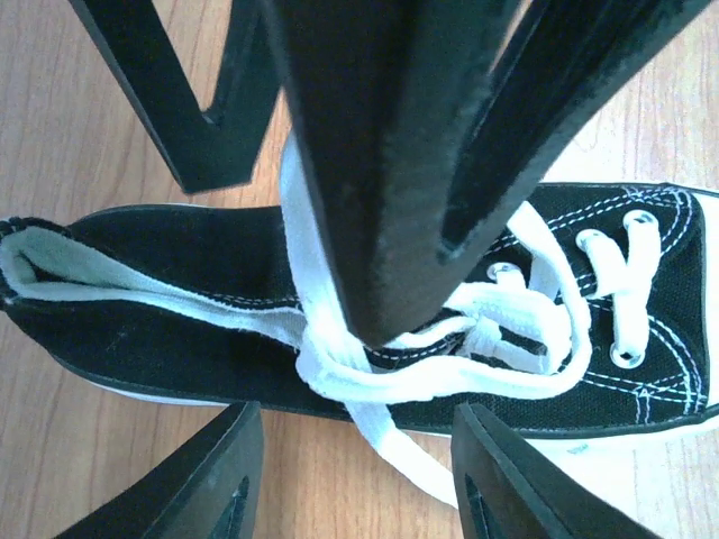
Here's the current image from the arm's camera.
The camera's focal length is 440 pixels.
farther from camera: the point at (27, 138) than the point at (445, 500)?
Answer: yes
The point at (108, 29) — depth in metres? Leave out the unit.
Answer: 0.068
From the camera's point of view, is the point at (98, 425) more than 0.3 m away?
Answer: no
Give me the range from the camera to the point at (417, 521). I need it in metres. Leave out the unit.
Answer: 0.150
